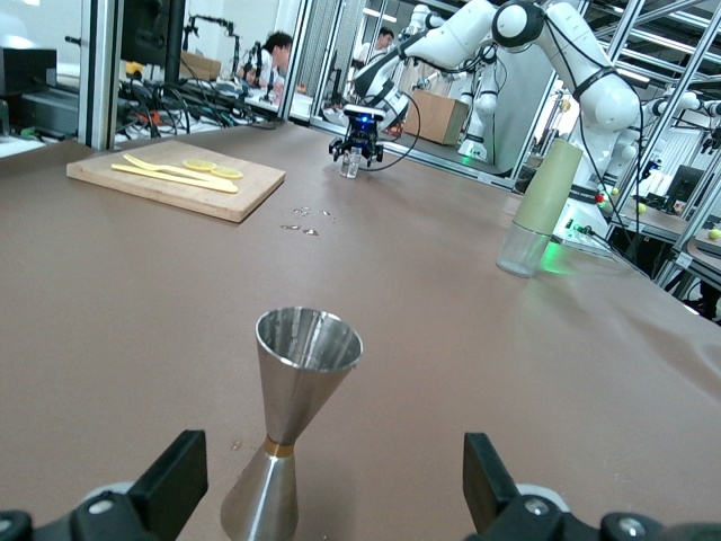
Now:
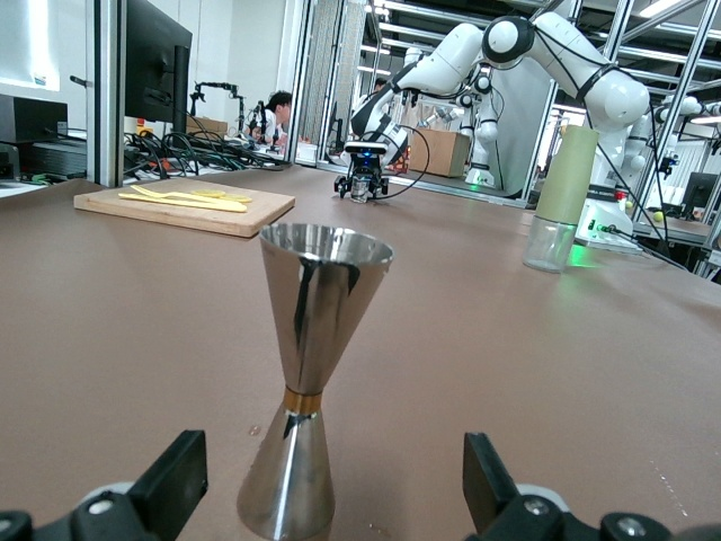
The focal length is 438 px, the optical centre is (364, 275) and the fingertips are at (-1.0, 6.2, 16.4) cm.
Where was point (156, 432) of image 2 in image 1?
[148, 435]
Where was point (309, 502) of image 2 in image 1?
[277, 521]
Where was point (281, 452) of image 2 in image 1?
[258, 484]
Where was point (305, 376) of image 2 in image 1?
[283, 432]
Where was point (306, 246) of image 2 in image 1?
[292, 337]
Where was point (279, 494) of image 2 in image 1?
[254, 515]
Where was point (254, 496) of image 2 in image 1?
[234, 513]
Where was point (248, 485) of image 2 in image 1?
[230, 503]
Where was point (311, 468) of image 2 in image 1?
[281, 497]
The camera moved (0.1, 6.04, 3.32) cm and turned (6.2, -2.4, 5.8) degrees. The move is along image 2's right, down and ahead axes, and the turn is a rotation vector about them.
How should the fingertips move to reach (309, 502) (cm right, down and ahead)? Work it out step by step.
In image 1: (277, 521)
Lens distortion: small
Corrected for the turn = (277, 521) rotated by (-6.2, 2.4, -5.8) degrees = (320, 593)
Parallax in y = 593 - 502 = 91 px
Pixels from centre = 593 - 275 = 318 px
Depth = (focal length * move down - pixels from centre * move ahead) / parallax = (438 * 6.04 - 318 * 3.32) / 91 = (2645.52 - 1055.76) / 91 = 1589.76 / 91 = 17.5 cm
Right of the camera = (x - centre x) * depth / focal length = (309 - 364) * 17.5 / 438 = -2.2 cm
Down from the camera = (y - centre y) * depth / focal length = (502 - 275) * 17.5 / 438 = 9.1 cm
From the fingertips = (right, down, depth) - fingertips = (-2.2, 9.1, 17.5) - (-1.0, 6.2, 16.4) = (-1.2, 2.9, 1.1) cm
If I closed now, would that point be between the fingertips? no
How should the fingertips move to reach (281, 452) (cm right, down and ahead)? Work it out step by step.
In image 1: (258, 484)
Lens distortion: small
Corrected for the turn = (258, 484) rotated by (-6.2, 2.4, -5.8) degrees = (297, 553)
Parallax in y = 553 - 452 = 101 px
Pixels from centre = 553 - 275 = 278 px
Depth = (focal length * move down - pixels from centre * move ahead) / parallax = (438 * 6.04 - 278 * 3.32) / 101 = (2645.52 - 922.96) / 101 = 1722.56 / 101 = 17.1 cm
Right of the camera = (x - centre x) * depth / focal length = (281 - 364) * 17.1 / 438 = -3.2 cm
Down from the camera = (y - centre y) * depth / focal length = (452 - 275) * 17.1 / 438 = 6.9 cm
From the fingertips = (right, down, depth) - fingertips = (-3.2, 6.9, 17.1) - (-1.0, 6.2, 16.4) = (-2.2, 0.7, 0.7) cm
If I closed now, would that point be between the fingertips? maybe
